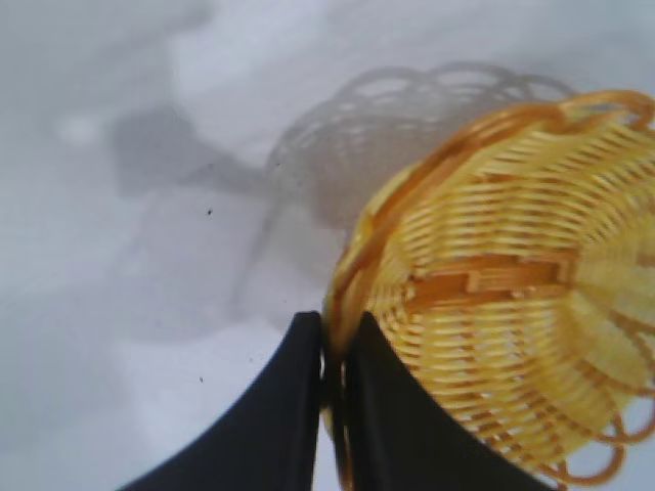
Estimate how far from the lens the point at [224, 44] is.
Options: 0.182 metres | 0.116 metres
0.182 metres
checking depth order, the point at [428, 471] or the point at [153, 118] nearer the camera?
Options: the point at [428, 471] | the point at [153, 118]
the point at [428, 471]
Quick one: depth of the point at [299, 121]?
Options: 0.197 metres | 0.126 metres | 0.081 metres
0.197 metres
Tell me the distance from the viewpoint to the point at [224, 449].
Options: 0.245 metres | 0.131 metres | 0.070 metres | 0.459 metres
0.070 metres
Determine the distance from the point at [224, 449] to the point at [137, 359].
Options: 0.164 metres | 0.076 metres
0.164 metres
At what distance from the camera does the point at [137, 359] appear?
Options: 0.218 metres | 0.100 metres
0.218 metres
